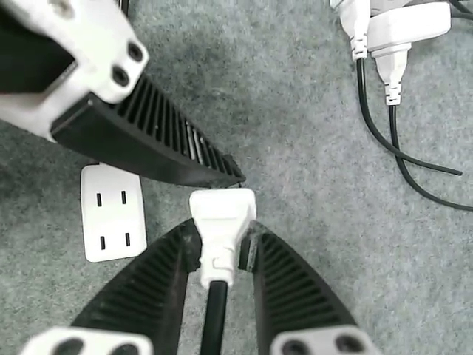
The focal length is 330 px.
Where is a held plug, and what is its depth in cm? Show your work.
Position in the image: (221, 218)
Edges: (221, 188), (227, 282)
Span in the image = √((227 − 221)² + (282 − 188)²) = 94 px
True span ≈ 3.4 cm
Distance = focal length × true span / span in the image = 330 × 3.4 / 94 = 11.9 cm
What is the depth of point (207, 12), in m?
0.219
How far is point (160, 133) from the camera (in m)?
0.105
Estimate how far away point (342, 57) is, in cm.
24.2
